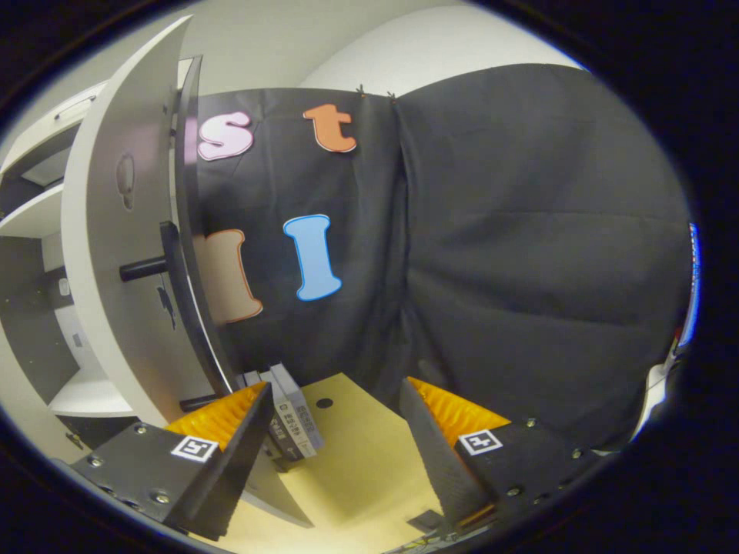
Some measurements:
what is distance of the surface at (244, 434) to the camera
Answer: 7.5 centimeters
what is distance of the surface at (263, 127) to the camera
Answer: 56.7 centimeters
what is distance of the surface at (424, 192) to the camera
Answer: 72.3 centimeters
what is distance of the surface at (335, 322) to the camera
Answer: 75.8 centimeters
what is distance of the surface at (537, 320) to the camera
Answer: 50.5 centimeters
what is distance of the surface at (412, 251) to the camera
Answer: 79.6 centimeters
